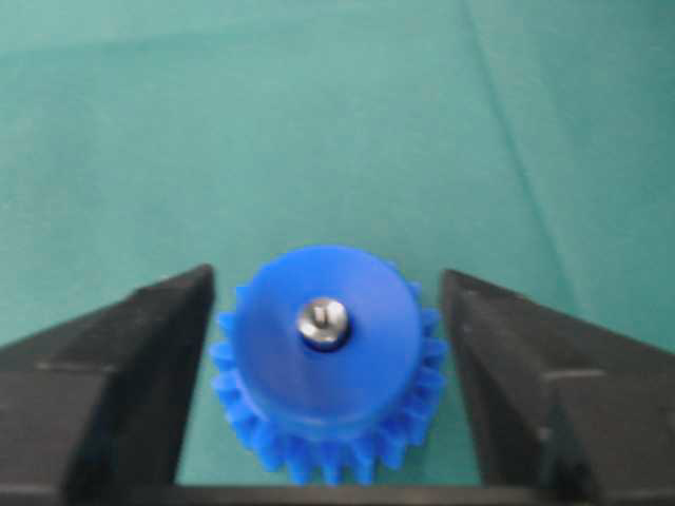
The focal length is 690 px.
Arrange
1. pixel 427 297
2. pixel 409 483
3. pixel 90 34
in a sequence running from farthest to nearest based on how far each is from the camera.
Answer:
pixel 90 34
pixel 427 297
pixel 409 483

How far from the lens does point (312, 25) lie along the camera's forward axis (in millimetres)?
285

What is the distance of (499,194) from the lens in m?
0.24

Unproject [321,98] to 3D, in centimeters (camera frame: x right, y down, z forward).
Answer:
(-0.5, -6.4, 26.7)

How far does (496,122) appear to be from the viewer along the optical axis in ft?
0.85

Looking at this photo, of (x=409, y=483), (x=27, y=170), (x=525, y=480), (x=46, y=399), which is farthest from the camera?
(x=27, y=170)

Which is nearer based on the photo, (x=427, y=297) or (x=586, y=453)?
(x=586, y=453)

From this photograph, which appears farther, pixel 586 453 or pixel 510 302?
pixel 510 302

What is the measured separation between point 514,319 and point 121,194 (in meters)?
0.17

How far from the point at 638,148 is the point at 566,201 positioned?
38 mm

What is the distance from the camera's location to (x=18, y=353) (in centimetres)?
10.0

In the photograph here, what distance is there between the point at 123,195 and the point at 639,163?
0.614ft

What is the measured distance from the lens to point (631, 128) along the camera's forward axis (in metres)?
0.26

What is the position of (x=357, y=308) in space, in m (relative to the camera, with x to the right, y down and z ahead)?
(0.006, 0.012, 0.176)

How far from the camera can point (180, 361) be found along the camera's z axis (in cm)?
13.3

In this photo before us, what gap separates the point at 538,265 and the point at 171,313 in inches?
5.75

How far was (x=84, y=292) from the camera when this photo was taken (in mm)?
229

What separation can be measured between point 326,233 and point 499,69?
101 millimetres

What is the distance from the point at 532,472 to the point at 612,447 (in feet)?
0.10

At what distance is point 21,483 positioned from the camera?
0.08m

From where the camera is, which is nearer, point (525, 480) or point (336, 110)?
point (525, 480)

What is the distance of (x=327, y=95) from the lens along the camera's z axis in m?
0.27

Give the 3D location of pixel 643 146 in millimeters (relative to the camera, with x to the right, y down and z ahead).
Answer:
(114, -43, 252)
